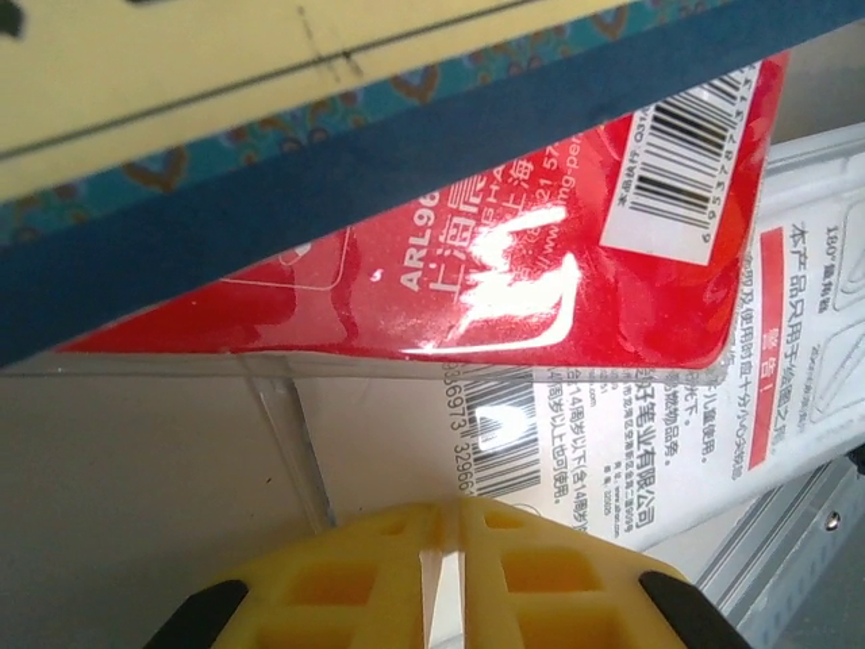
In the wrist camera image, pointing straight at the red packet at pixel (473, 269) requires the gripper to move up.
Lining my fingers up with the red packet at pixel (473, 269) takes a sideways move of 3mm to the right.
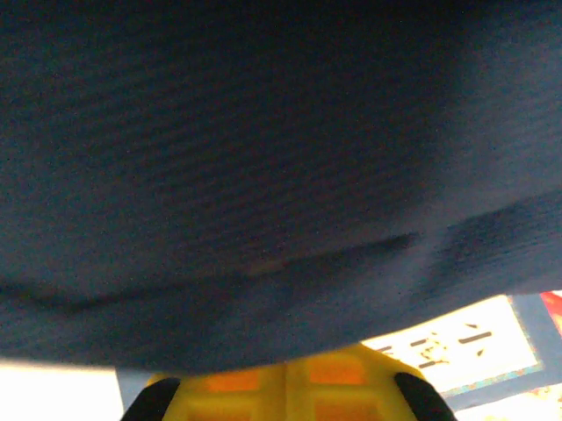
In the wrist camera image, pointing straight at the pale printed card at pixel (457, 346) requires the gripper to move down.
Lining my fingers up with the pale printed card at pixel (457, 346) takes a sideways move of 71mm to the right.
